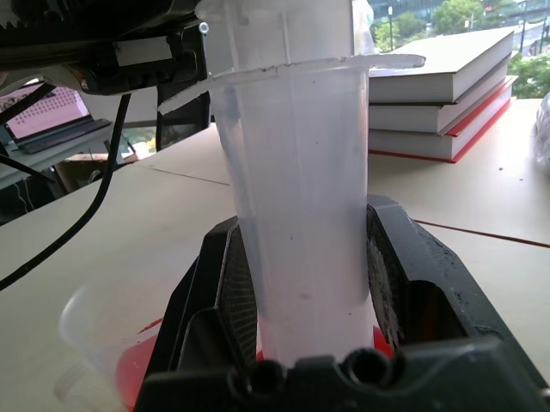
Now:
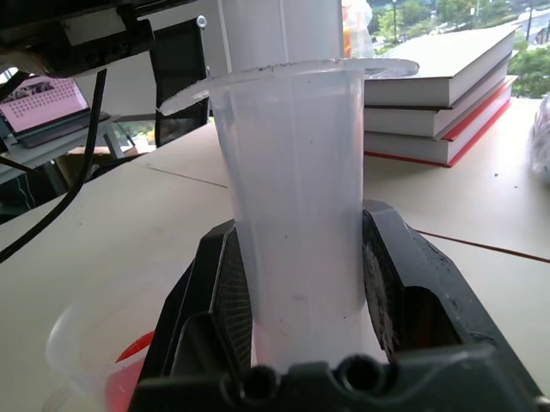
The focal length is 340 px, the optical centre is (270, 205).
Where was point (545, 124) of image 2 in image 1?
[547, 120]
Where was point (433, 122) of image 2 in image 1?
[437, 117]
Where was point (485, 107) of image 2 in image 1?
[488, 105]
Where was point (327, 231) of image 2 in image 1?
moved
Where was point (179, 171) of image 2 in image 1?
[182, 171]
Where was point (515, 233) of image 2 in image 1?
[521, 221]
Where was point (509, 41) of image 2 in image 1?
[508, 42]
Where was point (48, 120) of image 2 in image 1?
[49, 127]
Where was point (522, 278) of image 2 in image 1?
[531, 263]
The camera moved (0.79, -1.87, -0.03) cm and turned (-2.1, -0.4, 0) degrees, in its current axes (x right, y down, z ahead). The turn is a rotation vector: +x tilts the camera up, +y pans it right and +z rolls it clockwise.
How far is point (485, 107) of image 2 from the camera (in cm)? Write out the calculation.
Same point in image 1: (488, 105)
Lens distortion: small
Without the rotation = (488, 105) rotated by (2.1, 0.4, 0) degrees = (494, 91)
Disparity in y = 91 - 107 = -16 px
Pixels from centre = 91 - 205 = -114 px
Depth = (focal length × move down - pixels from centre × move ahead) / disparity = (340 × (-1.87) - (-114) × (-0.03)) / (-16) = (-635.8 - 3.42) / (-16) = -639.22 / (-16) = 40.0 cm
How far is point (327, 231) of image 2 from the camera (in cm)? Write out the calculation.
Same point in image 1: it moved, so can't triangulate
Estimated depth ≈ 8.0 cm
